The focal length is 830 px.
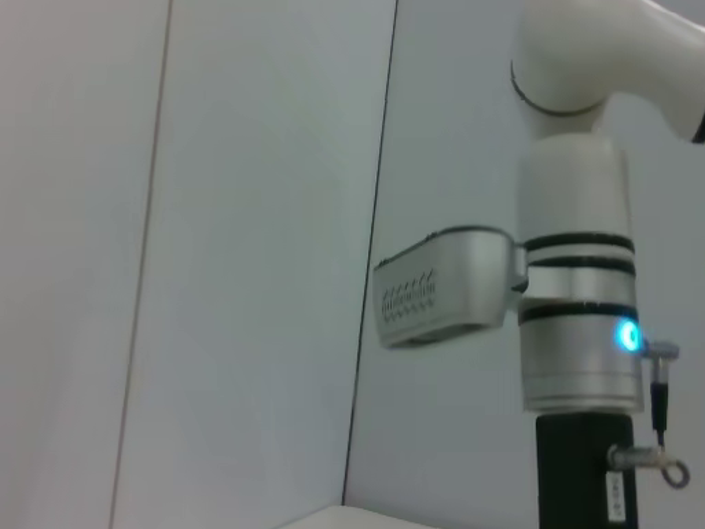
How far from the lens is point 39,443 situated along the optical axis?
0.54 metres

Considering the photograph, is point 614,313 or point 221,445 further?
point 221,445

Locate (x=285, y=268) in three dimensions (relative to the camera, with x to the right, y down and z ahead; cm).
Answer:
(-6.5, 0.4, 80.8)

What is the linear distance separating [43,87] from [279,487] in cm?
47.3

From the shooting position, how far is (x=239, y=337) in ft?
2.43

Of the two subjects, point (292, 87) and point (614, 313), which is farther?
point (292, 87)

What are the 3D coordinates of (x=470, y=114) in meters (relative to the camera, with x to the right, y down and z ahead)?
(0.134, -0.170, 0.950)

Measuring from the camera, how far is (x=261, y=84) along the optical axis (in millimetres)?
741

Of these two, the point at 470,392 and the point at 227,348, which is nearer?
the point at 227,348

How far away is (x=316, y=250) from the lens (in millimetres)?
866

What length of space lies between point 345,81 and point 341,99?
0.067ft

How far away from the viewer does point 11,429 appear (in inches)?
20.23

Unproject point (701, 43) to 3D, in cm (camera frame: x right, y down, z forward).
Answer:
(19.3, -12.3, 46.9)

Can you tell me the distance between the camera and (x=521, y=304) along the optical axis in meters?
0.47

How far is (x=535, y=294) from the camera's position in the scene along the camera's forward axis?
1.524 ft

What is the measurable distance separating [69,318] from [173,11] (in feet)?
0.79

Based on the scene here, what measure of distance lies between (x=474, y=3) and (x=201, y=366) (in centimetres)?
53.3

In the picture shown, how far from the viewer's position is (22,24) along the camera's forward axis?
0.49 m

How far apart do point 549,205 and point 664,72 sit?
9.6 cm

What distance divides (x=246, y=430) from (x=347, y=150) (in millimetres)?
325

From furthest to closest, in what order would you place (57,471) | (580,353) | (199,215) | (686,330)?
(686,330) → (199,215) → (57,471) → (580,353)

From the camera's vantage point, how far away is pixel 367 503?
0.96 meters

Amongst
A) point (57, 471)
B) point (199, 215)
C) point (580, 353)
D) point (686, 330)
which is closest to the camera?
point (580, 353)
